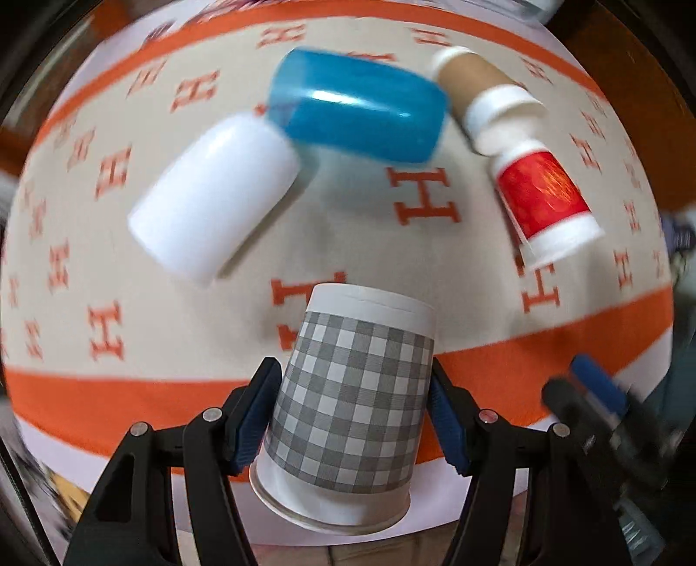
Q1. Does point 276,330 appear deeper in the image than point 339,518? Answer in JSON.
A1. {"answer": true}

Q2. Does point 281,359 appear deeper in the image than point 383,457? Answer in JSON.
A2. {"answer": true}

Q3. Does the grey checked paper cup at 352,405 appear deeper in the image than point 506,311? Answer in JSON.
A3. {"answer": false}

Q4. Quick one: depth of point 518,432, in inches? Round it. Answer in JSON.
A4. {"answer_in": 3}

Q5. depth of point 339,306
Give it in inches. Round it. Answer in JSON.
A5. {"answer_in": 4}

